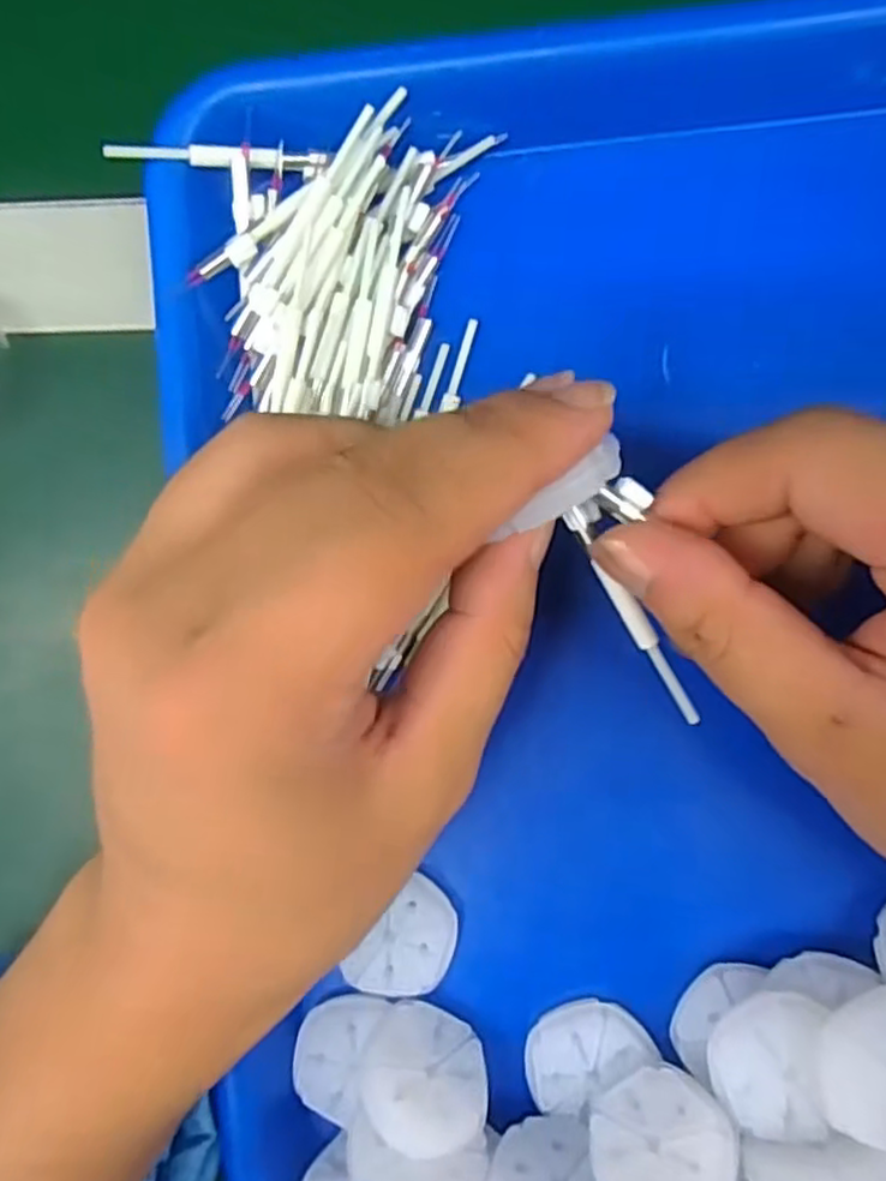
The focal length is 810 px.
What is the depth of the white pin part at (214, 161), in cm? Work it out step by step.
Endpoints: (102, 148), (325, 165)
True size ~ 6.1 cm
Apparent size = sqrt((325 - 102)**2 + (165 - 148)**2) = 224 px
Distance from the camera = focal length * true size / apparent size = 810 * 6.1 / 224 = 22.1 cm
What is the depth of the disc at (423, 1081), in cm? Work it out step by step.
Endpoints: (420, 1001), (420, 1161)
True size ~ 4.5 cm
Apparent size = 1161 - 1001 = 160 px
Distance from the camera = focal length * true size / apparent size = 810 * 4.5 / 160 = 22.8 cm
